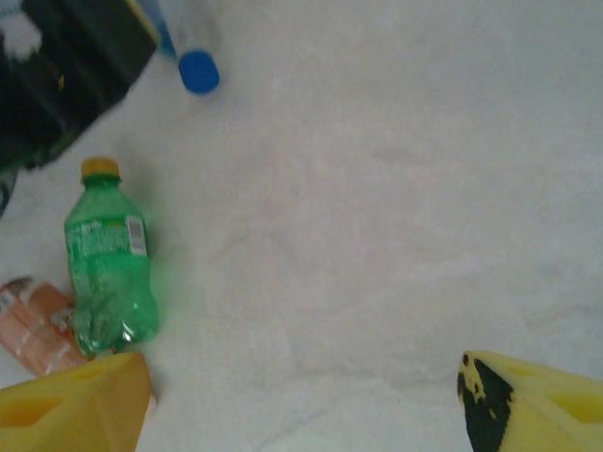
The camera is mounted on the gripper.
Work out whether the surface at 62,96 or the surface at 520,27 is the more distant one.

Looks like the surface at 520,27.

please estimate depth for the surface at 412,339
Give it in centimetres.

The camera is 24 centimetres from the surface at 412,339.

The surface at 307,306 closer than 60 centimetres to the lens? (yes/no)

yes

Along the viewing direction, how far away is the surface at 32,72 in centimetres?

It's about 18 centimetres away.

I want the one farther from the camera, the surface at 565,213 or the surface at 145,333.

The surface at 145,333 is further.

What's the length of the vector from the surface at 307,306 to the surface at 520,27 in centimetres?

Looks like 24 centimetres.

